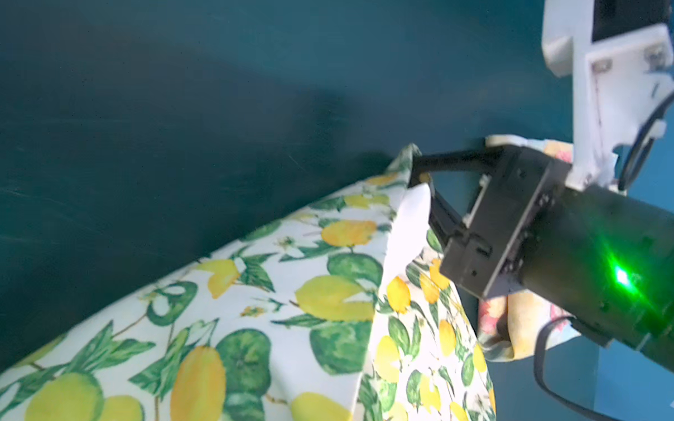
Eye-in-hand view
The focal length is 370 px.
| farther-by pixel 348,28 vs pixel 115,299 | 6.7cm |
| distance pixel 385,98 to pixel 115,299 | 18.6cm |
| pixel 385,98 vs pixel 630,57 farther | Pixel 385,98 |
